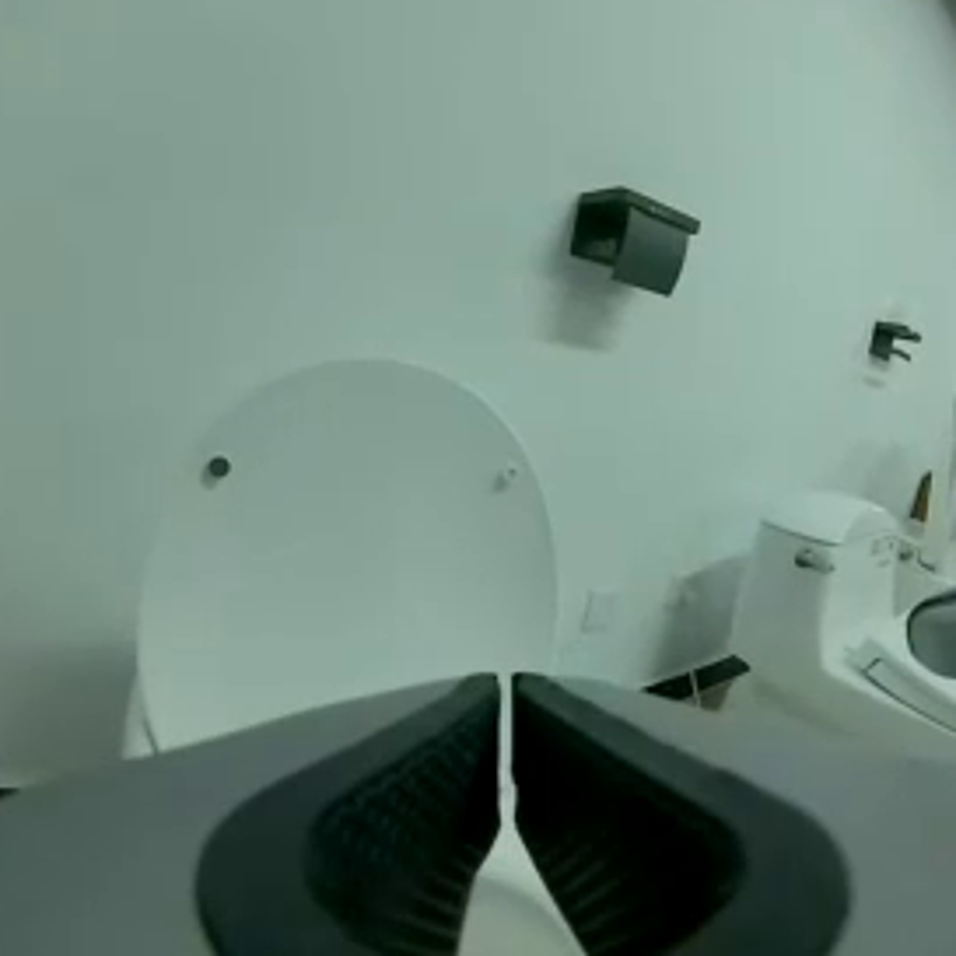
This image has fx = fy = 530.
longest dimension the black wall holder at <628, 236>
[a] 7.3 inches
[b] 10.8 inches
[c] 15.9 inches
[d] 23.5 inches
[a] 7.3 inches
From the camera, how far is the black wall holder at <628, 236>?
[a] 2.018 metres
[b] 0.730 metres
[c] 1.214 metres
[b] 0.730 metres
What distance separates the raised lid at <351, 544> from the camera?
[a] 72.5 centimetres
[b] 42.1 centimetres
[b] 42.1 centimetres
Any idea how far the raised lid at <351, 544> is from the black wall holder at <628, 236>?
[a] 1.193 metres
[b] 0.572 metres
[b] 0.572 metres
